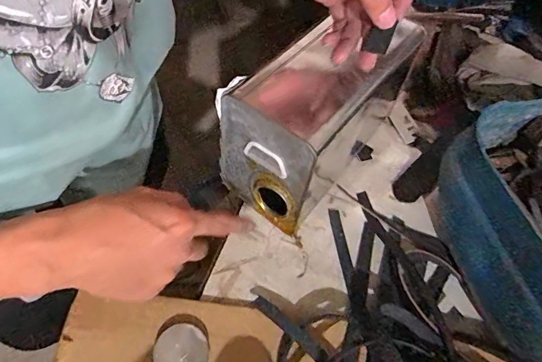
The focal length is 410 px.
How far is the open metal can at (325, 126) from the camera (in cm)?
46.6
